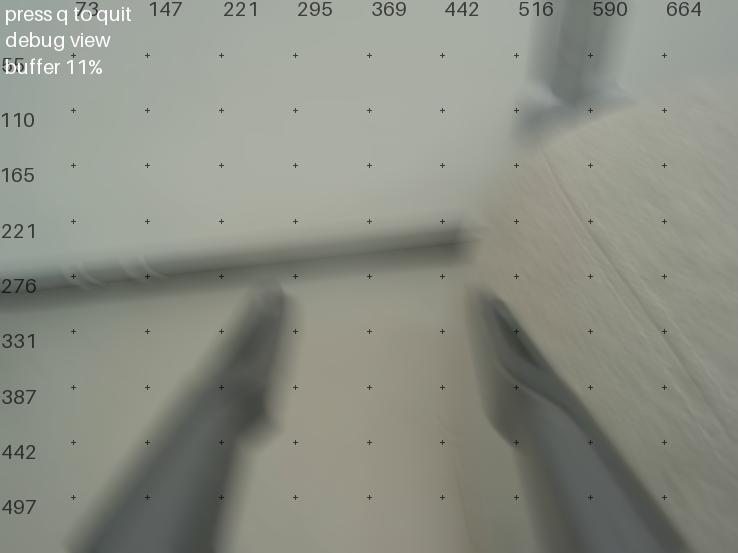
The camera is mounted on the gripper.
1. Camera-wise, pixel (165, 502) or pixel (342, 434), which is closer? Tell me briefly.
Pixel (165, 502).
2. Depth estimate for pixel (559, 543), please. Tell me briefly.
It's roughly 64mm from the lens.
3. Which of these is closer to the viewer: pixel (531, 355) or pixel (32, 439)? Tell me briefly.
Pixel (531, 355) is closest.
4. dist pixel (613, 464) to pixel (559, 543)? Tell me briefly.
13mm or so.
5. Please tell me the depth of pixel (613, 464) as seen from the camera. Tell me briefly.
Pixel (613, 464) sits about 66mm away.
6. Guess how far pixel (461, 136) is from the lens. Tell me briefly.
It's roughly 505mm from the lens.
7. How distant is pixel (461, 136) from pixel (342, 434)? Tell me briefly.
roughly 346mm
